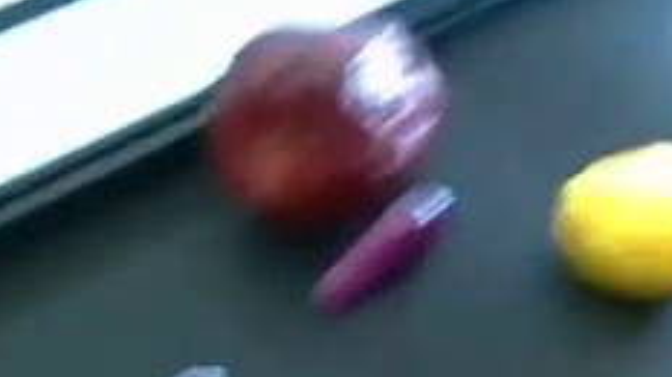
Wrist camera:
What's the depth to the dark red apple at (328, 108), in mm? Estimated at 326 mm.
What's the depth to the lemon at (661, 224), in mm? Estimated at 333 mm.
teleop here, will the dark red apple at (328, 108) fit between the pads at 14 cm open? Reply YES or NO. YES
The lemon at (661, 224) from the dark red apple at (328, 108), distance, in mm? About 124 mm apart.
